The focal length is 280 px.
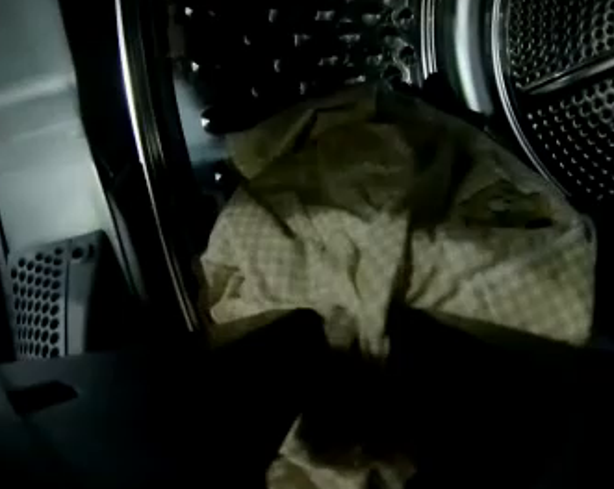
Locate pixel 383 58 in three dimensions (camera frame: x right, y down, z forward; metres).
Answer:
(0.085, -0.216, 0.267)

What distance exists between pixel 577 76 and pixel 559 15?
7.0 centimetres

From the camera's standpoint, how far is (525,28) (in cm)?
18.5

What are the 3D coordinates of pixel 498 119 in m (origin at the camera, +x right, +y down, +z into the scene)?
(0.235, -0.145, 0.267)

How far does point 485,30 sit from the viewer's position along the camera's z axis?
22.1 centimetres

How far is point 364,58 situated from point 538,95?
209 millimetres

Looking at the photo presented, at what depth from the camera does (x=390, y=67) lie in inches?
10.92

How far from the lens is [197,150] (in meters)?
0.226

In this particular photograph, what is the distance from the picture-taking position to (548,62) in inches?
7.24

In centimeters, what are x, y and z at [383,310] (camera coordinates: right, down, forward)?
(3.3, 3.0, 12.4)

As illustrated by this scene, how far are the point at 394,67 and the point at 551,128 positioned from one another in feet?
0.668

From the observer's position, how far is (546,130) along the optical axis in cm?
22.3

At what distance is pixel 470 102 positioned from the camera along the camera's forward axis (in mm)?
265

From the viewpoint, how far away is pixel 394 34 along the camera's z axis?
25.4 cm

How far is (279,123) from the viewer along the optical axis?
18.8cm

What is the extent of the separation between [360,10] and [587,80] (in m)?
0.257

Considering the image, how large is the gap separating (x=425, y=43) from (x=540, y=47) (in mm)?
139
